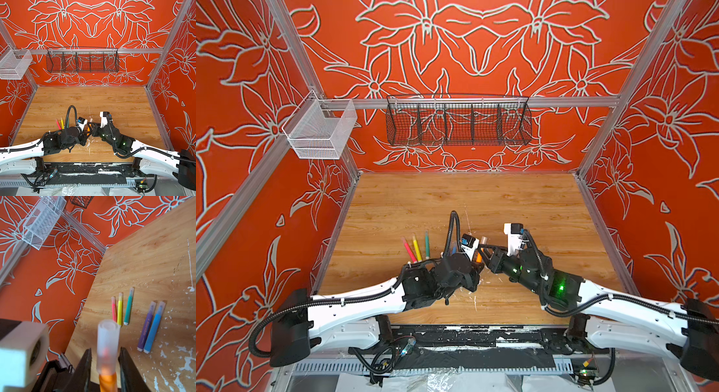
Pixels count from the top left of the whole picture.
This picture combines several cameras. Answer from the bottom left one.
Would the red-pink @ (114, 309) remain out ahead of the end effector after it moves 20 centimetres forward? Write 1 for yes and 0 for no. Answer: 1
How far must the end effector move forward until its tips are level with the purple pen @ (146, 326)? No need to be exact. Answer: 17 centimetres
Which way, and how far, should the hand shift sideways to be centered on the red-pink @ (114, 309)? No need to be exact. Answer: right by 4 centimetres
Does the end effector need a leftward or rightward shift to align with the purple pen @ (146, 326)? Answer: right
